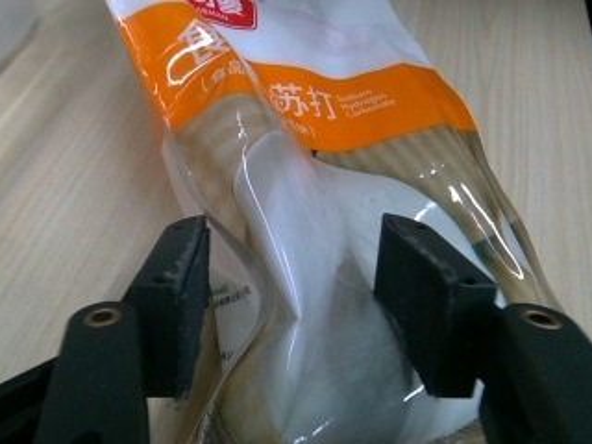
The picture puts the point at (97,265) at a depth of 114 millimetres.
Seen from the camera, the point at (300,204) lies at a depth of 90 millimetres.
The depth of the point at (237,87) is 92 millimetres.
